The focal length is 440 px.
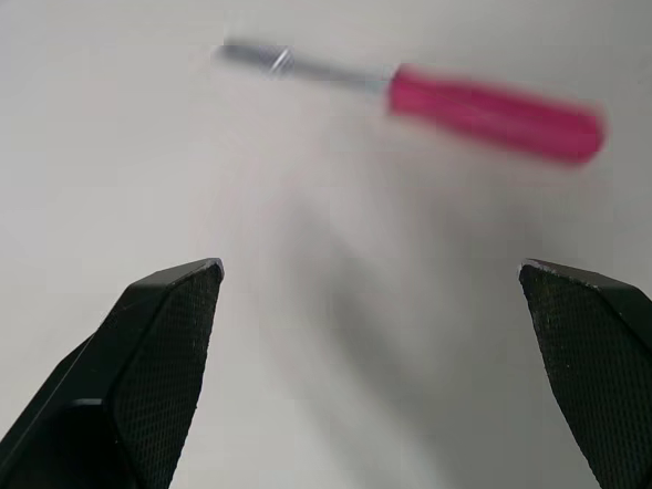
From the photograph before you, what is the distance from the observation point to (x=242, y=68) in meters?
0.208

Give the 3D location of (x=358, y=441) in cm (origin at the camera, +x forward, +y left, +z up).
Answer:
(15.1, -1.1, -6.8)

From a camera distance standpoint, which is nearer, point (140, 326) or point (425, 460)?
point (140, 326)

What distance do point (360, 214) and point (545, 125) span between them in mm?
77

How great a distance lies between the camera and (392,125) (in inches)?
7.31

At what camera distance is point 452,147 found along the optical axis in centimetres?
17.9

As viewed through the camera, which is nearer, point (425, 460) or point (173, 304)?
point (173, 304)

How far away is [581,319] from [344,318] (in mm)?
98

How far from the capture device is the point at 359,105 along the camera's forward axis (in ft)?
0.624

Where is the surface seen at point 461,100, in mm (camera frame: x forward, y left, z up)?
(167, -52, 56)

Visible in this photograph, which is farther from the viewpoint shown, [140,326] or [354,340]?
[354,340]

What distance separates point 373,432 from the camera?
0.497 feet

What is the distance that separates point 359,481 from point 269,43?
0.630 ft

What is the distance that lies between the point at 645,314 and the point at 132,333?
0.078m

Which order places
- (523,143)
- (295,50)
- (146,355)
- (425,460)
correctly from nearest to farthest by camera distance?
(146,355)
(425,460)
(523,143)
(295,50)

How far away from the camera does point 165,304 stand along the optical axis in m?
0.069

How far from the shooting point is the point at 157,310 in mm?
68

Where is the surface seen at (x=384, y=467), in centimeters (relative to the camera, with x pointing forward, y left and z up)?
(14.7, -2.0, -7.5)

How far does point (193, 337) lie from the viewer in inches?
3.22

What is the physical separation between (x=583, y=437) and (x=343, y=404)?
92 millimetres

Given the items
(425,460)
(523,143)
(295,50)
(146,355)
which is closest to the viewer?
(146,355)

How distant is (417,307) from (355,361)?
0.099 ft

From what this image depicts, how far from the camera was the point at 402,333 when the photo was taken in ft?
0.527
